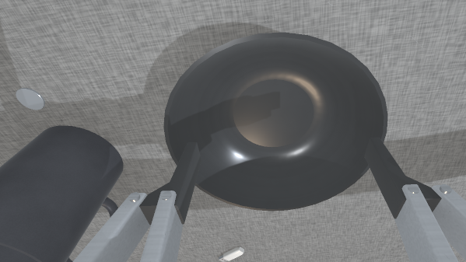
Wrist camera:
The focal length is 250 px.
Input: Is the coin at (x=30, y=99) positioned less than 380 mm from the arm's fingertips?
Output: yes
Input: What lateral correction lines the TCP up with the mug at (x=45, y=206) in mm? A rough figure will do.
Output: 177 mm left
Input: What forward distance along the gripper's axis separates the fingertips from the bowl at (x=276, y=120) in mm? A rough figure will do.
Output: approximately 80 mm
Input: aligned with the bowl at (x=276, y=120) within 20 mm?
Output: no
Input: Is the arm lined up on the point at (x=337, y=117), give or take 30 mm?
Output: no
